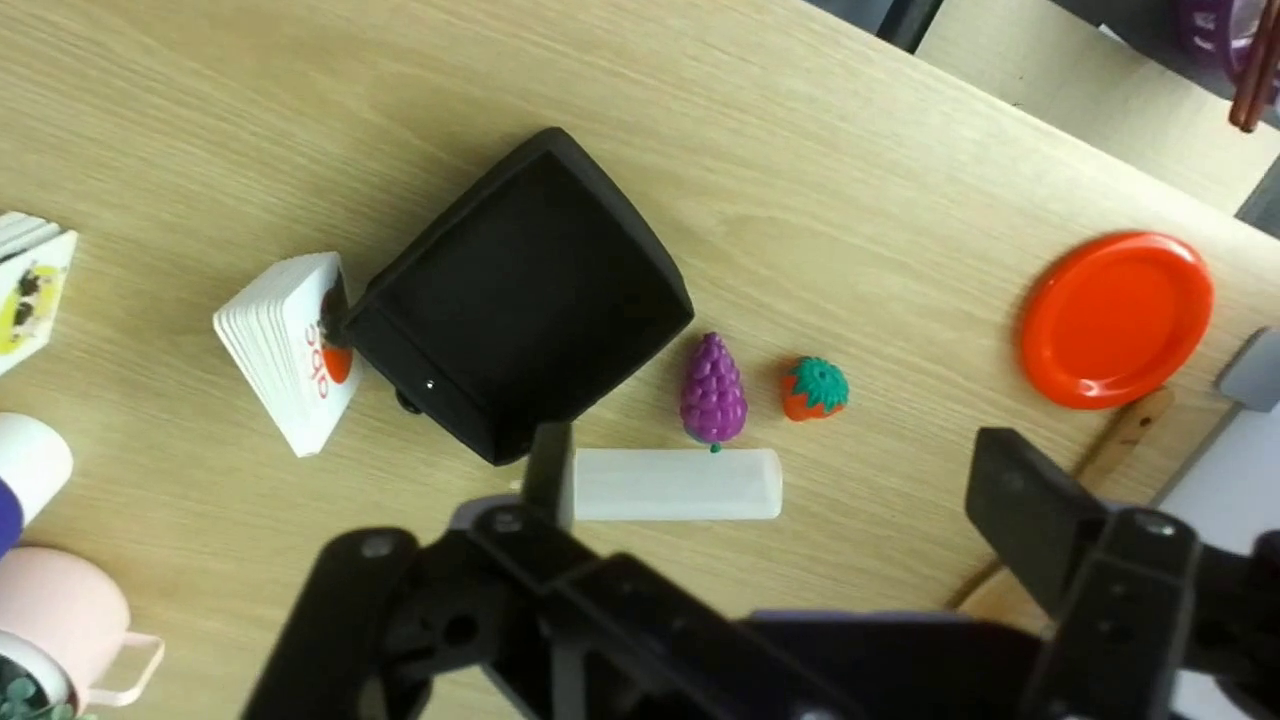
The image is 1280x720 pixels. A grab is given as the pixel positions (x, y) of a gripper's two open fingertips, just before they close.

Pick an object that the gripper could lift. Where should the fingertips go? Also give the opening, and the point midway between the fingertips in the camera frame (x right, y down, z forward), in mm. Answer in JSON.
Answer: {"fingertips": [[662, 393], [751, 368]], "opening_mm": 64, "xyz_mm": [46, 12, 512]}

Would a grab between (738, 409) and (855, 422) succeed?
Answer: No

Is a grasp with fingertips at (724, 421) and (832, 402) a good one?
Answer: No

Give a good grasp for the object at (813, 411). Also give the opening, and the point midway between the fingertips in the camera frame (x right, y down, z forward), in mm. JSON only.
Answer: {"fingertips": [[758, 415], [864, 362]], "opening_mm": 83, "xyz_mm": [121, 18, 520]}

